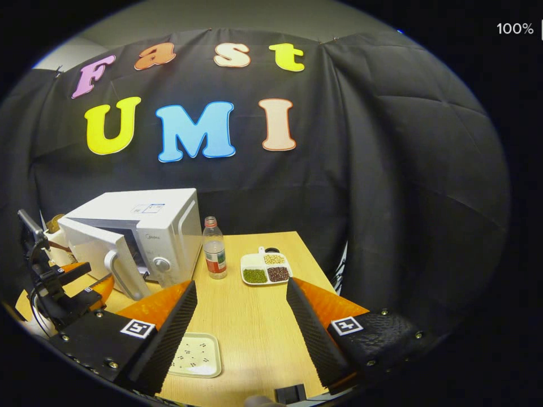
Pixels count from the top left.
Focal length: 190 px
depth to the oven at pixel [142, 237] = 31.3cm
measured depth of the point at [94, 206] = 37.1cm
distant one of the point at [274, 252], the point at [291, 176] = the point at [291, 176]
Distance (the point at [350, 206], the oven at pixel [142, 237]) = 77.0cm
